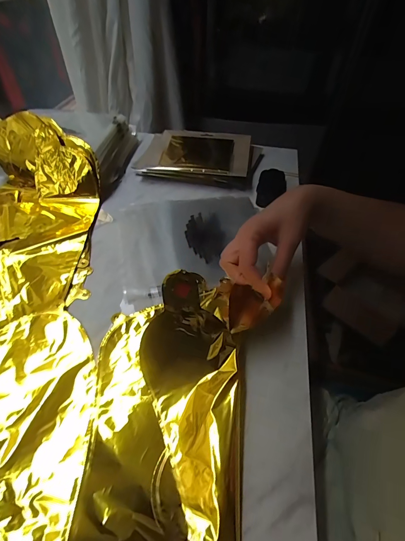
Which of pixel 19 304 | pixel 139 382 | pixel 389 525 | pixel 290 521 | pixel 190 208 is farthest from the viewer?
pixel 190 208

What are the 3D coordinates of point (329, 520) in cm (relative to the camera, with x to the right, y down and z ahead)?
(14.6, 28.8, 33.5)

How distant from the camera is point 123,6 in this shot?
28.53 inches

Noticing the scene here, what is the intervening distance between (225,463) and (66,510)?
141mm

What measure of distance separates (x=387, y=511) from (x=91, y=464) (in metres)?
0.251

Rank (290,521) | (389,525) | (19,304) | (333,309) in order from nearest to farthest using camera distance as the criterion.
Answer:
(389,525) < (290,521) < (19,304) < (333,309)

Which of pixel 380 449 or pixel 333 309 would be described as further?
pixel 333 309

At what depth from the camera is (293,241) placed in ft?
1.120

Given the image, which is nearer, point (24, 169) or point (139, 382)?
point (139, 382)

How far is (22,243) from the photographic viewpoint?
44.7 cm

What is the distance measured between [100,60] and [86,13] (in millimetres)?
93

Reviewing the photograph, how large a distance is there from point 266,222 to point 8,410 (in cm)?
33.6

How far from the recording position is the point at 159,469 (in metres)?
0.270

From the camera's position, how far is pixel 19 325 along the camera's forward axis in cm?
35.4

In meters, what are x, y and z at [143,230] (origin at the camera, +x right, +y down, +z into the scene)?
(-0.100, -0.067, 0.490)

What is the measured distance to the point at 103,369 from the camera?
0.330 metres

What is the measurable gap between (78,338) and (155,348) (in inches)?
4.19

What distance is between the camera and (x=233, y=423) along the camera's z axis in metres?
0.282

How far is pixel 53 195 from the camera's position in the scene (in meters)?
0.521

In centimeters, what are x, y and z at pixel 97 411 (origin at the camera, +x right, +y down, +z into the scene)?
(-10.9, 14.6, 30.1)

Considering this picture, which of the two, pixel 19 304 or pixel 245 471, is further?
pixel 19 304

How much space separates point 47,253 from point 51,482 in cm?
29.3

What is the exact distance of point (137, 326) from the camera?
36.7cm
